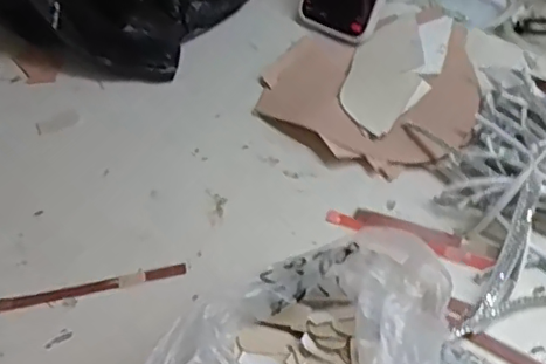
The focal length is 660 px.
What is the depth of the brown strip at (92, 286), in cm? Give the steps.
Edges: (0, 307), (186, 268)
Actual span ≈ 14.6 cm
Span in pixels = sqrt((186 - 0)^2 + (307 - 268)^2) = 190 px
Depth = focal length * actual span / span in pixels = 660 * 14.6 / 190 = 50.7 cm
